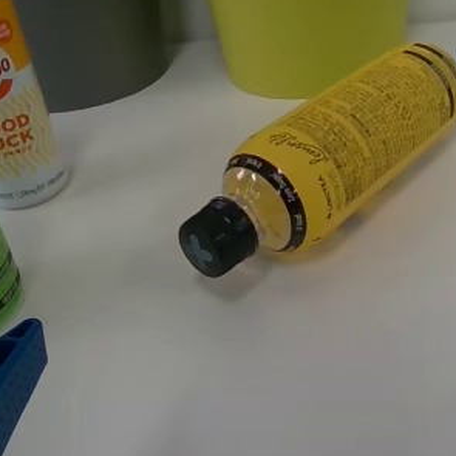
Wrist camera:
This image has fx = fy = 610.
Question: The yellow bottle is how far from the camera? (in inches)
Answer: 11.1in.

Question: How wide is the yellow bottle where the fingers would close on it? (in inches)
Answer: 2.3in.

